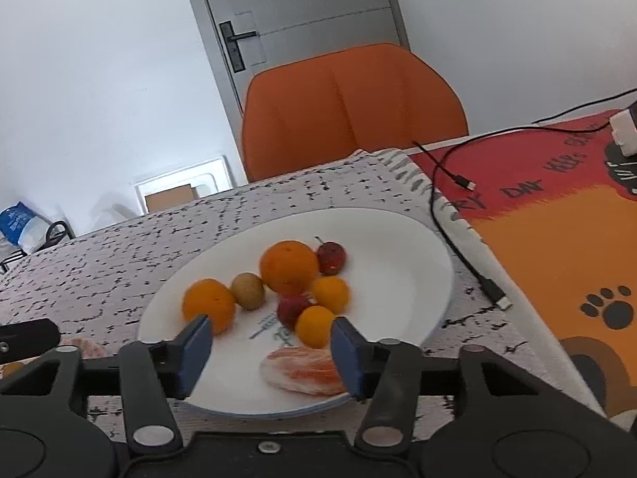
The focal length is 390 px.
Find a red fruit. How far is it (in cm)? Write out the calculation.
Position in the image: (291, 306)
Opposite edges: (281, 322), (302, 294)
Size in the image = sqrt((302 - 281)^2 + (322 - 294)^2) = 35 px
Actual size ≈ 2.3 cm
Distance from the camera = focal length * actual size / size in the image = 390 * 2.3 / 35 = 25.6 cm
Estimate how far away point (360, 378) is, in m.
0.089
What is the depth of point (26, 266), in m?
0.559
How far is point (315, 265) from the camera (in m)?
0.275
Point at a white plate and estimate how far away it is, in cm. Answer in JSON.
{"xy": [398, 273], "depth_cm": 25.0}
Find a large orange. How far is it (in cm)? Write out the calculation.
Position in the image: (288, 265)
Opposite edges: (272, 290), (304, 244)
Size in the image = sqrt((304 - 272)^2 + (290 - 244)^2) = 56 px
Actual size ≈ 4.0 cm
Distance from the camera = focal length * actual size / size in the image = 390 * 4.0 / 56 = 27.9 cm
